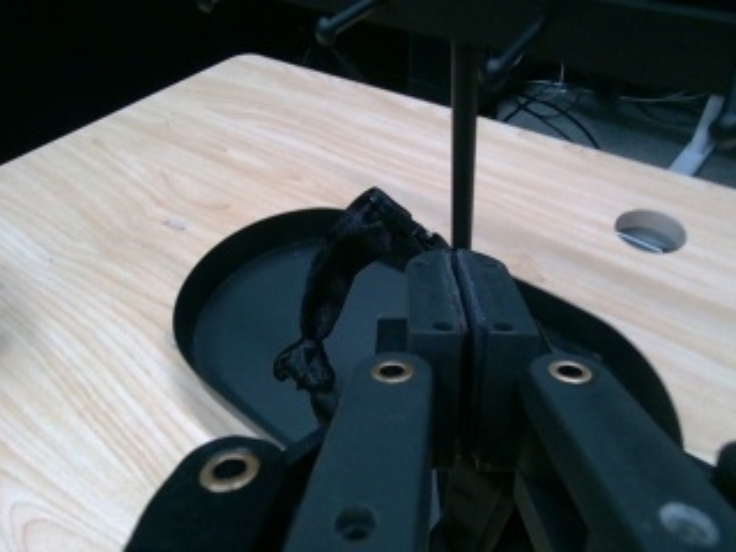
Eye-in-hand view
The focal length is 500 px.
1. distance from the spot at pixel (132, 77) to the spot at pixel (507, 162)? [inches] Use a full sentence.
The vector from the spot at pixel (132, 77) to the spot at pixel (507, 162) has a length of 34.7 in.
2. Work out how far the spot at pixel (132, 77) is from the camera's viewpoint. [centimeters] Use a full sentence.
The camera is separated from the spot at pixel (132, 77) by 102.2 cm.
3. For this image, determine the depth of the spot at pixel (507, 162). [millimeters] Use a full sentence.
Along the camera's viewing axis, the spot at pixel (507, 162) is 429 mm out.
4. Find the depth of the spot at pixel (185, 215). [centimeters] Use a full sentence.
The spot at pixel (185, 215) is at a depth of 42.8 cm.
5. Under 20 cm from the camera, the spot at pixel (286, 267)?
no
